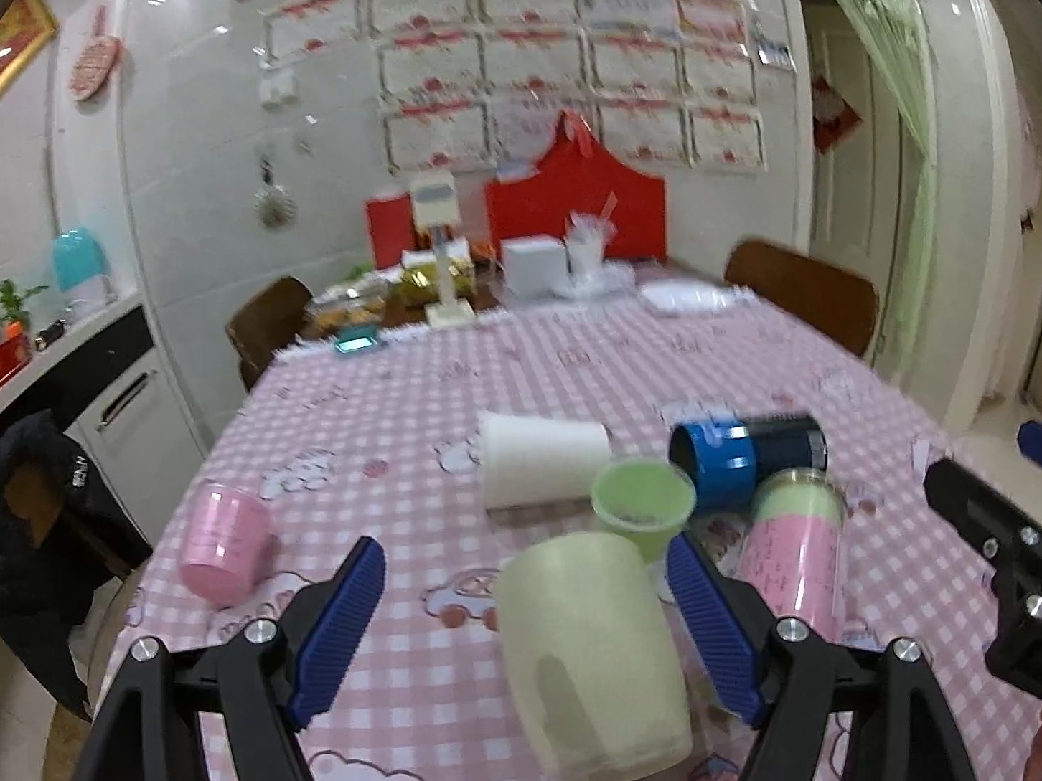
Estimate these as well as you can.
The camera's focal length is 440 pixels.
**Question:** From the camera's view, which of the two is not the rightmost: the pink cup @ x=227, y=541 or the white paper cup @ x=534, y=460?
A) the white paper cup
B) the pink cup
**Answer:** B

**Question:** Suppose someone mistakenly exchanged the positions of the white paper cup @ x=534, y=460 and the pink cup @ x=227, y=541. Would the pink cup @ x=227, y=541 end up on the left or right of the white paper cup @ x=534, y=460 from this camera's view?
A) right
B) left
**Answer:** A

